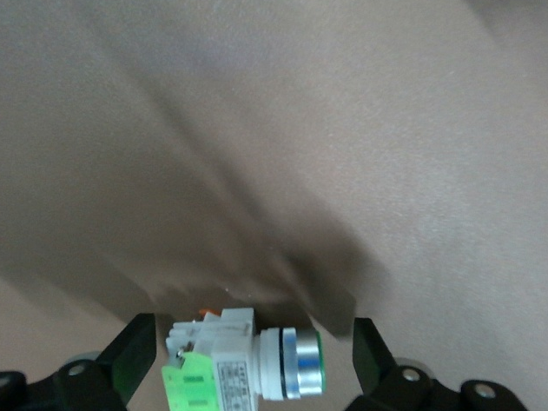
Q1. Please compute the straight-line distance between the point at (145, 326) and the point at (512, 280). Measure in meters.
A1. 0.155 m

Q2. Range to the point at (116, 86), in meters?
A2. 0.122 m

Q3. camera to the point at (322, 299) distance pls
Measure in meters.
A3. 0.145 m

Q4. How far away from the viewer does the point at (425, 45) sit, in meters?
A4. 0.116 m

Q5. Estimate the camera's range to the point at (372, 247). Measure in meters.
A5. 0.137 m

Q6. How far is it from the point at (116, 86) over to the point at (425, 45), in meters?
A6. 0.110 m

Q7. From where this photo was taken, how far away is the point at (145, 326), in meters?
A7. 0.139 m

